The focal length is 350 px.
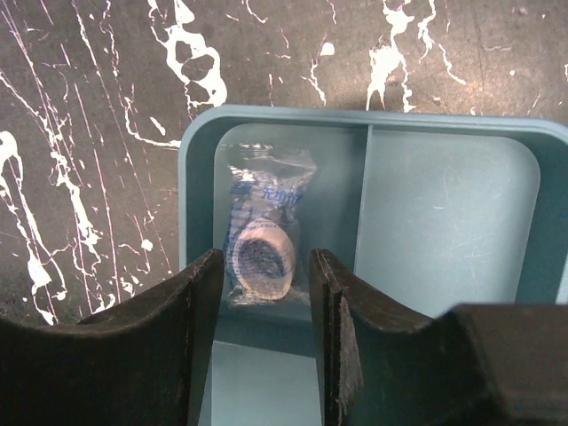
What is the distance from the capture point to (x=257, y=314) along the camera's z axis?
183 mm

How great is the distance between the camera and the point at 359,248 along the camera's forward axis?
6.49 inches

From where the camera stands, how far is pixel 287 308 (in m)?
0.178

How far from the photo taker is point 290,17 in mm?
154

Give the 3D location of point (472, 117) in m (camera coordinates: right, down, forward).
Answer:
(0.066, -0.035, 0.122)

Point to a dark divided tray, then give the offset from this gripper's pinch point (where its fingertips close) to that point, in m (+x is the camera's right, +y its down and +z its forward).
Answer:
(444,213), offset (0.079, -0.018, 0.006)

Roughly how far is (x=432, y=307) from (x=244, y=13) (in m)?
0.162

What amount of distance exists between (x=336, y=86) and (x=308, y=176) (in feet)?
0.137

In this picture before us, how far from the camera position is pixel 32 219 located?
0.671 feet

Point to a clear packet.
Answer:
(264, 231)

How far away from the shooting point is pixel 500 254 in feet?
0.504

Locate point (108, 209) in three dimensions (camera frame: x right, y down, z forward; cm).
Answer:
(-9.7, -0.4, 19.2)

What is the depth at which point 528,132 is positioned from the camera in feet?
0.395

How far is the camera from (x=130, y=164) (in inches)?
7.25

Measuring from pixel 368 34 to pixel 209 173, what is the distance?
3.71 inches

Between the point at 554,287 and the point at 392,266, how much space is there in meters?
0.062

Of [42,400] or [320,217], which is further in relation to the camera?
[320,217]

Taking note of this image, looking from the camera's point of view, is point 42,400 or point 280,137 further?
point 280,137

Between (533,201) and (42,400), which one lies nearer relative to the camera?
(42,400)
